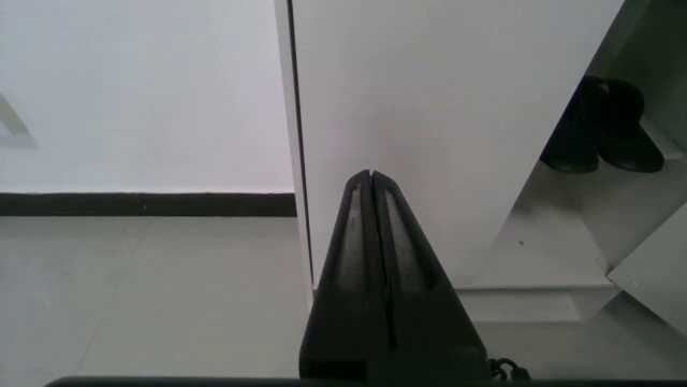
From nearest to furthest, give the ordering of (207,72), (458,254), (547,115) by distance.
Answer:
(547,115) → (458,254) → (207,72)

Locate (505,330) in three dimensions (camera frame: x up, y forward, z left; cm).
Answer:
(-23.9, 62.4, -29.0)

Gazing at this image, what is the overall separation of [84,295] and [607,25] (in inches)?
33.26

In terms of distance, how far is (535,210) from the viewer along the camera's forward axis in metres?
0.63

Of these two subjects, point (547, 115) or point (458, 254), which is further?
point (458, 254)

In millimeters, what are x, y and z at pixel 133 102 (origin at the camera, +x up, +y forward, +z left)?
(157, 591, 351)

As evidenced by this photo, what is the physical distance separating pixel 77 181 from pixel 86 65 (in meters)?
0.28

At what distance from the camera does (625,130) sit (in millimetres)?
438

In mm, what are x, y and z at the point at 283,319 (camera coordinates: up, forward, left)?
(-220, 628, 104)

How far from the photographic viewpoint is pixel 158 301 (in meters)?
0.65

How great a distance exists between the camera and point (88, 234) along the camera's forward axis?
746mm

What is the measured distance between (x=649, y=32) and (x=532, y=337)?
502mm

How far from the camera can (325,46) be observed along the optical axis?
25.1 centimetres

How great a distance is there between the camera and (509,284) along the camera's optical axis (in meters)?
0.53

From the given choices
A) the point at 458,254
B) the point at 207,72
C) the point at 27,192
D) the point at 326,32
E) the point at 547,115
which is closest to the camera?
the point at 326,32

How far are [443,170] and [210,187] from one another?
528 millimetres

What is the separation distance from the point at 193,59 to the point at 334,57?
1.231 ft

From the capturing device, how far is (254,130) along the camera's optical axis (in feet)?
2.07

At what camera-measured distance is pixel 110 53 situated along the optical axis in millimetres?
533

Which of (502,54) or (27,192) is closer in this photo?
(502,54)

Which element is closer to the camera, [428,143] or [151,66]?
[428,143]

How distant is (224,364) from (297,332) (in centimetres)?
12.8

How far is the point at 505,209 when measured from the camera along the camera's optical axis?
393mm
